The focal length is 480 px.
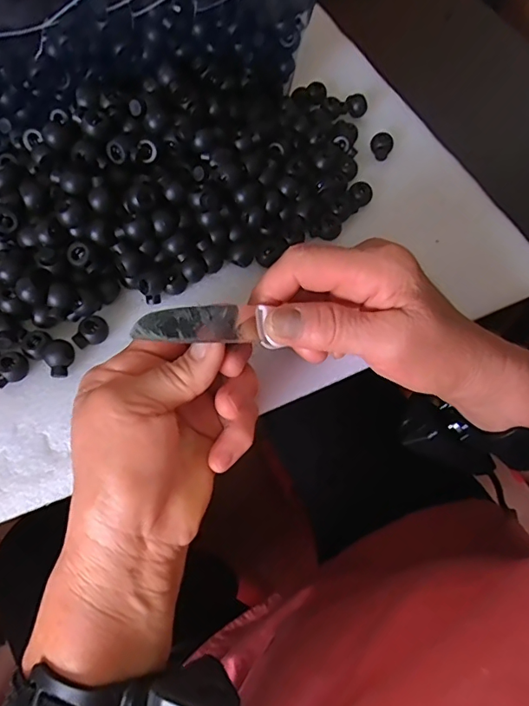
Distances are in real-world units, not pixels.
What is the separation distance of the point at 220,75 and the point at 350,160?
0.11 metres

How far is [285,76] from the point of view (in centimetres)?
39.1

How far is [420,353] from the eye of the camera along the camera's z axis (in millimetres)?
226

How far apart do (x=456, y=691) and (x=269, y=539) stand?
573mm

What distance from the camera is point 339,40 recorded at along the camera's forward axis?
17.81 inches

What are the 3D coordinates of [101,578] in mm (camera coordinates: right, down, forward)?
(-70, 97, 208)

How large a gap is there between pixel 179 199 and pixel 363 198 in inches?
5.34

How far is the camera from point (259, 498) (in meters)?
0.75

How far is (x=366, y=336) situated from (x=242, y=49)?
9.79 inches

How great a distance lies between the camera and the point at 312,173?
351mm

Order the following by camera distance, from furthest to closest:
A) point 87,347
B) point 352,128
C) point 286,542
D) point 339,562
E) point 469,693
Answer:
point 286,542 > point 339,562 > point 352,128 > point 87,347 > point 469,693

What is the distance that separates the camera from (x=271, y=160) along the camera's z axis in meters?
0.33

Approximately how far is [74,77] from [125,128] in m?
0.04

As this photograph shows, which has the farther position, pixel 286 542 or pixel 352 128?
pixel 286 542

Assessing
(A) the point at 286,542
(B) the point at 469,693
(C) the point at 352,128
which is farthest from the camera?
(A) the point at 286,542

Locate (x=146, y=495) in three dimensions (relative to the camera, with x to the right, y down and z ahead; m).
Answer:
(-0.052, 0.062, 0.211)

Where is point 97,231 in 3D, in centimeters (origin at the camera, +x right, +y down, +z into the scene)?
(-10.3, -7.5, 29.9)

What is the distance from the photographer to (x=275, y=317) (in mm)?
232

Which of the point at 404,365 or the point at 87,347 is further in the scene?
the point at 87,347

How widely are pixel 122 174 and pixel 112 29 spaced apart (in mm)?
85

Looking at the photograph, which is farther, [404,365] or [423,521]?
[423,521]

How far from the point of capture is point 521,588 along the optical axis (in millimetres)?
241

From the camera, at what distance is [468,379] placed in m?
0.25
